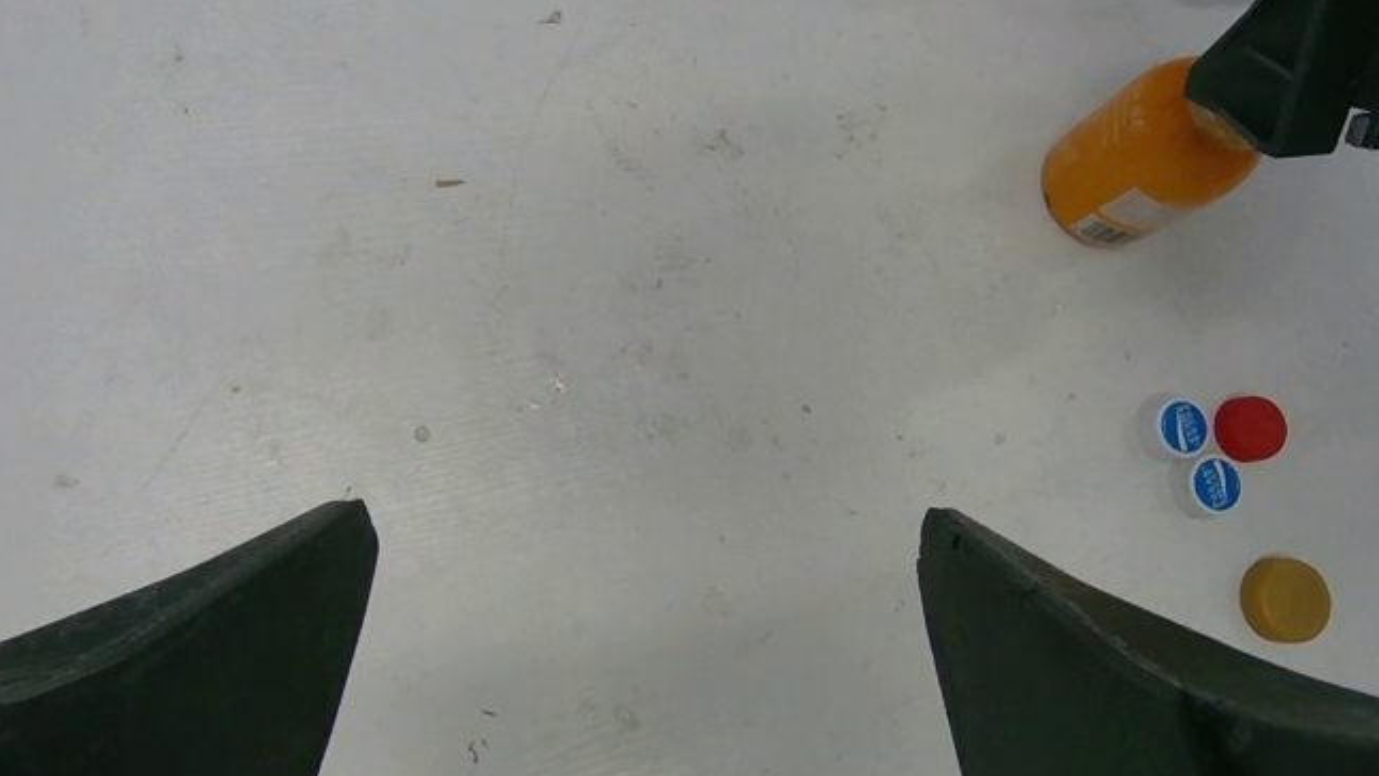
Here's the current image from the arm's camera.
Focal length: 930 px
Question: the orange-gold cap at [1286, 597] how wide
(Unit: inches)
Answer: It measures about 1.7 inches.

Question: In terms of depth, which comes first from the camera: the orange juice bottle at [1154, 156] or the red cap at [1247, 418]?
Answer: The orange juice bottle is in front.

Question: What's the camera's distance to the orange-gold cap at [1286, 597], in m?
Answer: The camera is 0.431 metres from the orange-gold cap at [1286, 597].

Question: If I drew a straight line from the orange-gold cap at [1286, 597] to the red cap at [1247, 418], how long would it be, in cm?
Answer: approx 8.6 centimetres

